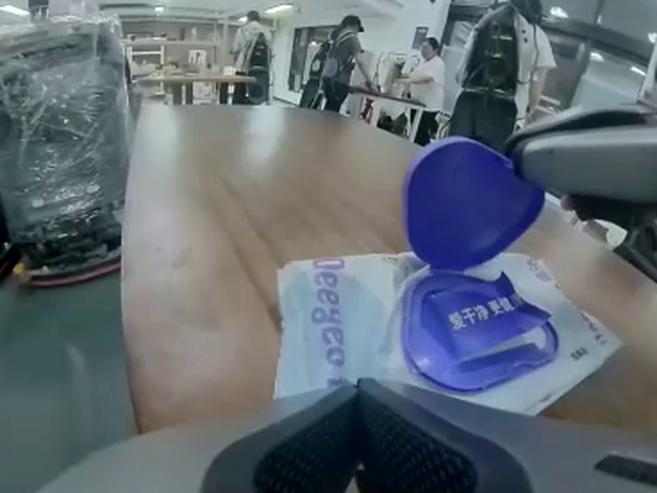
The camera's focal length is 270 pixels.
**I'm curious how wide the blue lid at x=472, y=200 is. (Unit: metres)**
0.073 metres

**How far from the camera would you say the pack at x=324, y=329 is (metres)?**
0.123 metres

